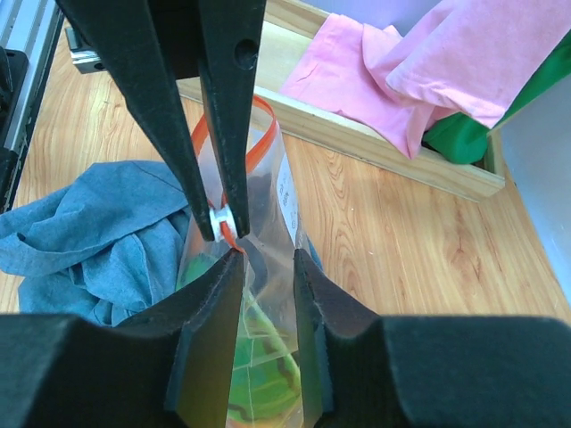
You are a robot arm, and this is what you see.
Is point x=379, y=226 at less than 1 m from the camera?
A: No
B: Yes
B: Yes
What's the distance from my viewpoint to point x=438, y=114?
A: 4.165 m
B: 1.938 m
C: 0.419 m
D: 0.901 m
C: 0.419 m
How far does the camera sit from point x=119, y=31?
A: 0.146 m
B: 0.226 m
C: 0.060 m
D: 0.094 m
D: 0.094 m
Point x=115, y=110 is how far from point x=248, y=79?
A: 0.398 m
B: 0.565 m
A: 0.398 m
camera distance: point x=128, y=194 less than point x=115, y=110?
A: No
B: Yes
B: Yes
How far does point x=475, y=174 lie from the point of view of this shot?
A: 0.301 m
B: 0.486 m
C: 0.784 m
B: 0.486 m
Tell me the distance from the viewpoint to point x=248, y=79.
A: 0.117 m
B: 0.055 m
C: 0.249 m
A: 0.117 m
